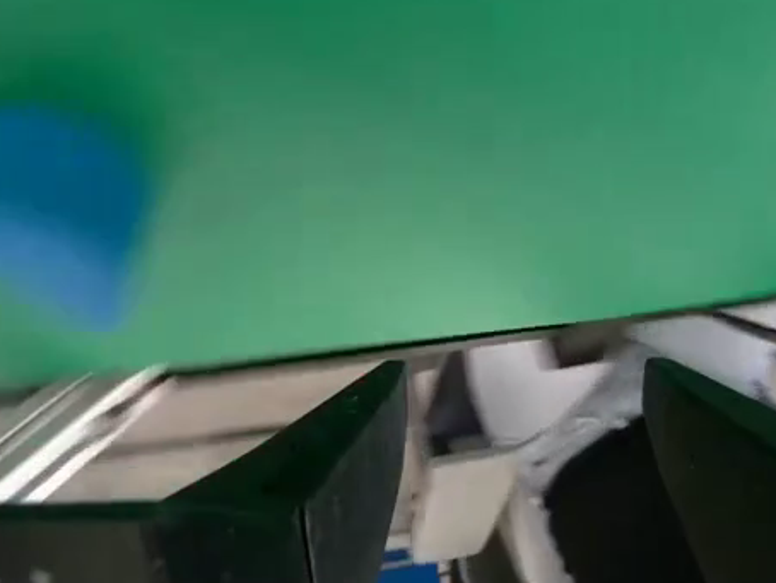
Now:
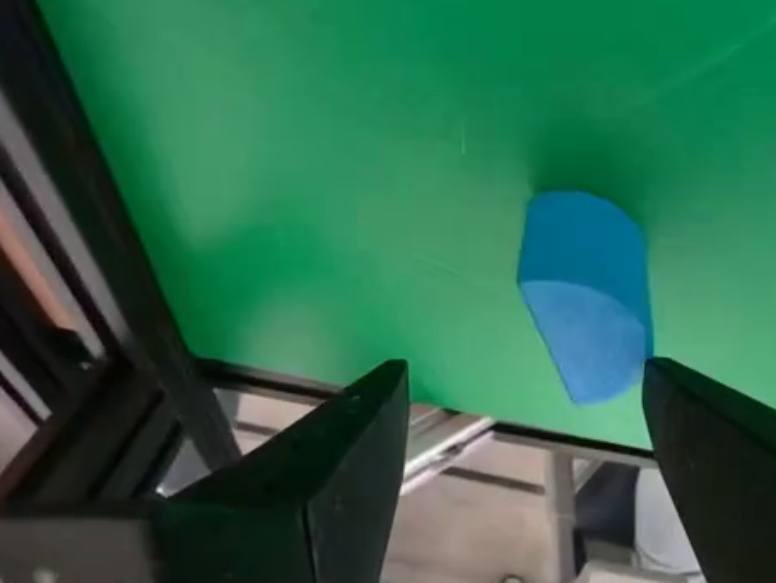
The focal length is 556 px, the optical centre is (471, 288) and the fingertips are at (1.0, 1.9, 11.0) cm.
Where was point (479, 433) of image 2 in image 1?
[145, 386]
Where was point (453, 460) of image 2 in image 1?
[123, 425]
